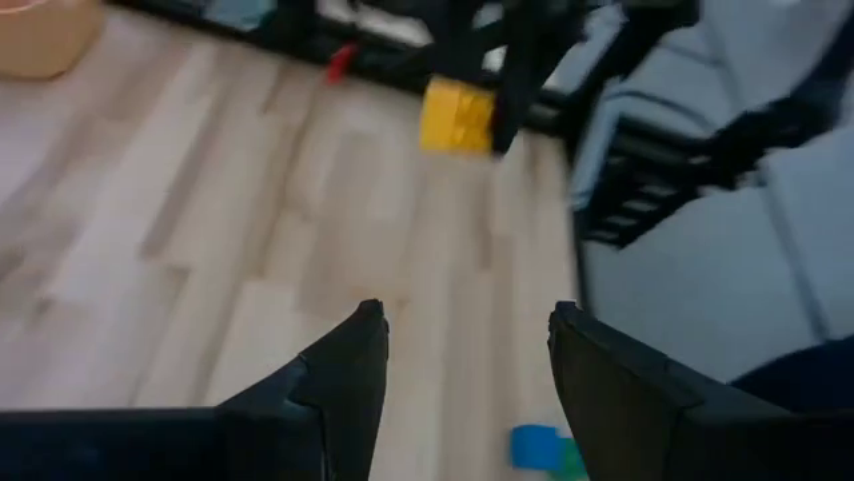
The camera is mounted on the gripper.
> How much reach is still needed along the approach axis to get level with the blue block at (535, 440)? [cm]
about 17 cm
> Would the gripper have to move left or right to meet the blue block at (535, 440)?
right
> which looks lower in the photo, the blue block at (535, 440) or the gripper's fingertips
the blue block at (535, 440)
